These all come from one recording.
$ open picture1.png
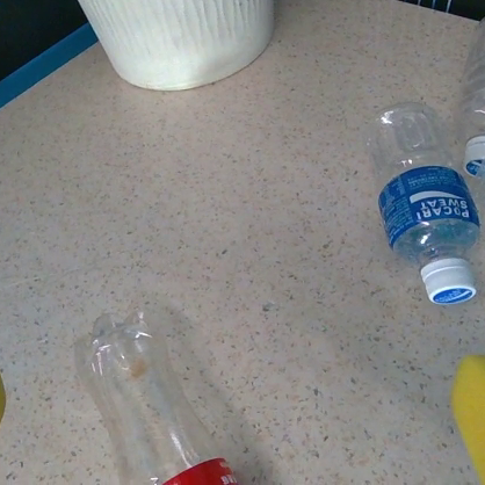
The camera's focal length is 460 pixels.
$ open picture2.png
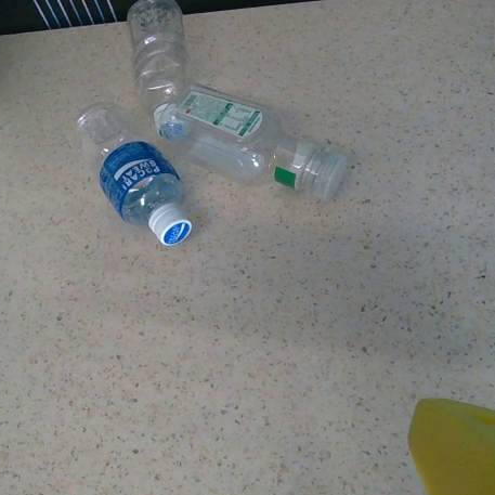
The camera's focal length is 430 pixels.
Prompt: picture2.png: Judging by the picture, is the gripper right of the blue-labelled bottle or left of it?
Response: right

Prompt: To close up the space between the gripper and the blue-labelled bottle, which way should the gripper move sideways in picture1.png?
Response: right

